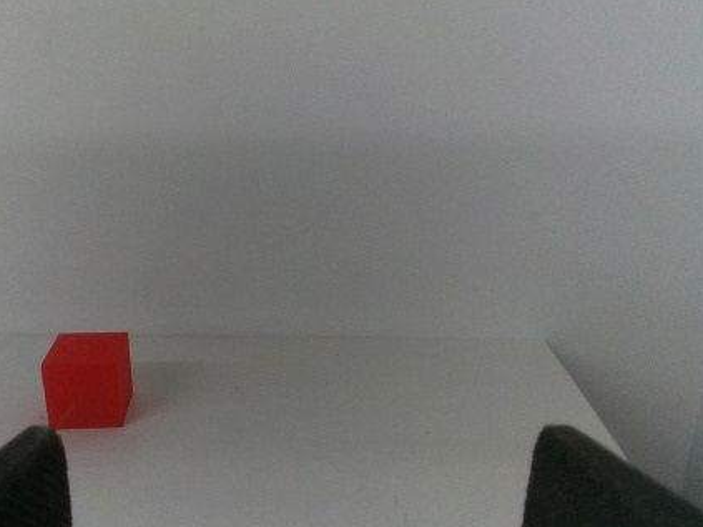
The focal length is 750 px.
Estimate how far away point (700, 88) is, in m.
0.572
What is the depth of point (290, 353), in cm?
61.1
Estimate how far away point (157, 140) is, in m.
0.601
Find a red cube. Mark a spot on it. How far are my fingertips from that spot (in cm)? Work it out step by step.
Where the fingertips would meet: at (301, 481), depth ≈ 11.9 cm
Red cube: at (87, 381), depth ≈ 50.7 cm
Ahead = object depth - fingertip depth = 50.7 - 11.9 = 38.8 cm
Right of the fingertips ≈ -12.3 cm
Down from the fingertips ≈ 3.6 cm
Straight-line distance = √(ahead² + right² + down²) = √(38.8² + (-12.3)² + 3.6²) = 40.9 cm
